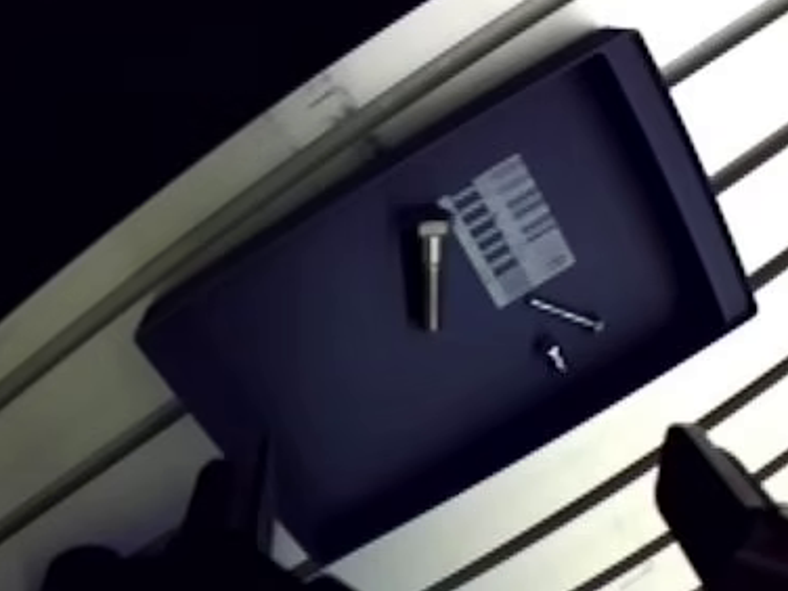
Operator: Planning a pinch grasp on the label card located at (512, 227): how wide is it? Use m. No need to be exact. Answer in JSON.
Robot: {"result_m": 0.04}
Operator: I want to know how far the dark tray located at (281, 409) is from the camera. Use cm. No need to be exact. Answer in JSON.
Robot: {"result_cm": 33}
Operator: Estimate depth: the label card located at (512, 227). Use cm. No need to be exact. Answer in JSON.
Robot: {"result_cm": 30}
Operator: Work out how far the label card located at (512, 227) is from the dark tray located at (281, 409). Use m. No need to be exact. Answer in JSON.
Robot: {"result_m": 0.12}
